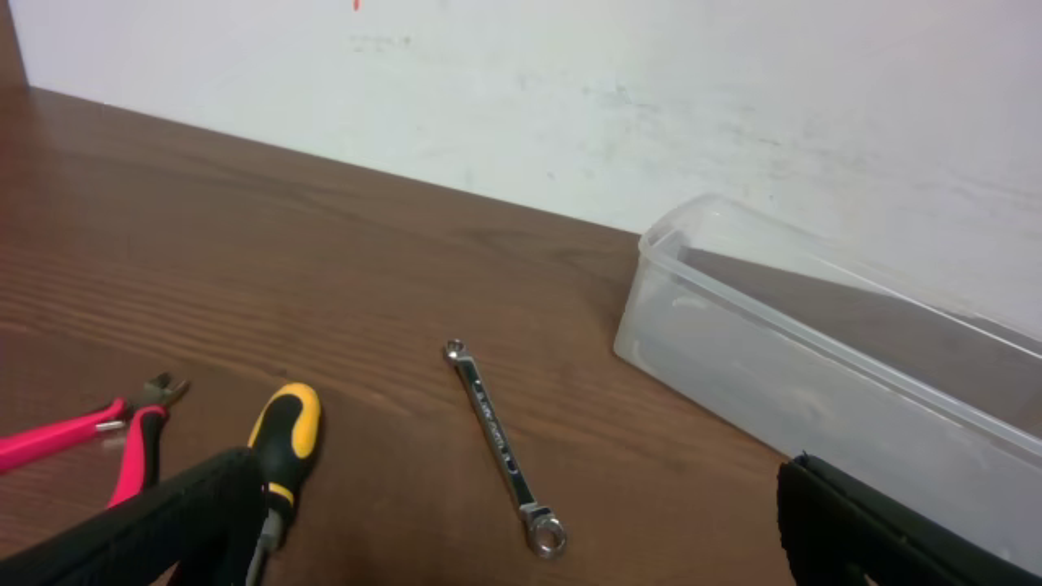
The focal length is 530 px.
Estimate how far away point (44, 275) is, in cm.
34.1
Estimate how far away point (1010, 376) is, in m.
0.40
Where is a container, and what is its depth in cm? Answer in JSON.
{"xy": [844, 360], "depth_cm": 31.1}
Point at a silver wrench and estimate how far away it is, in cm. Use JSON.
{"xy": [547, 537], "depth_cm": 27.1}
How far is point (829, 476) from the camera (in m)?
0.08
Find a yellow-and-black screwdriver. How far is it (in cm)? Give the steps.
Location: (284, 438)
Endpoints: (267, 554), (290, 385)
Apparent size = √((290 − 267)² + (554 − 385)²) = 171 px
True size ≈ 8.0 cm
Depth = focal length × true size ÷ apparent size = 530 × 8.0 ÷ 171 = 24.8 cm
